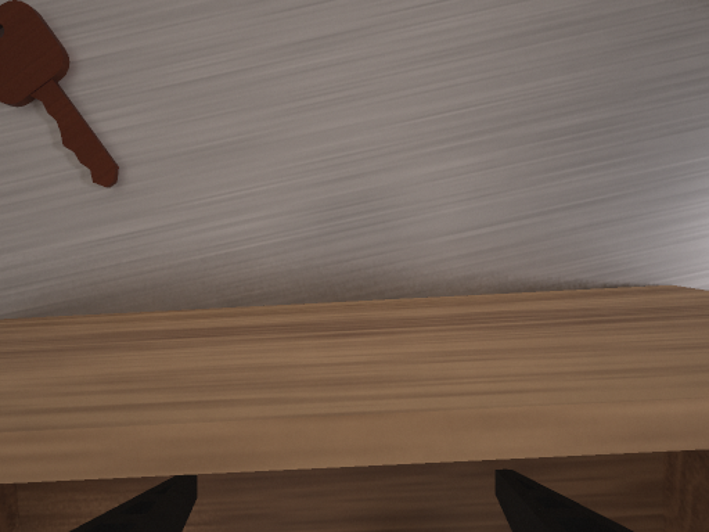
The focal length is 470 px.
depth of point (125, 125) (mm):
122
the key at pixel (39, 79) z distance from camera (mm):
119
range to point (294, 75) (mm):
121
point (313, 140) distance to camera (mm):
122
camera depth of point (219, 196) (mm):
123
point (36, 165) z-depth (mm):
123
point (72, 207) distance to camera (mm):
124
